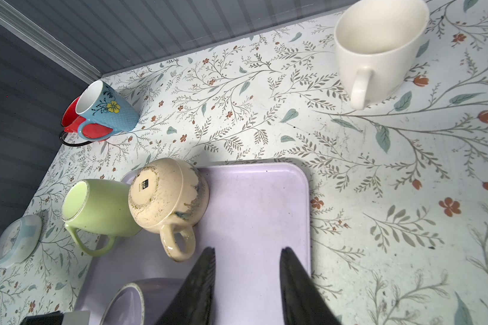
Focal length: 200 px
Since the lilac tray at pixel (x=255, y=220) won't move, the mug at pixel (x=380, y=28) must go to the left in the image to meet it.
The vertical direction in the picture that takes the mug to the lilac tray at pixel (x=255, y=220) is down.
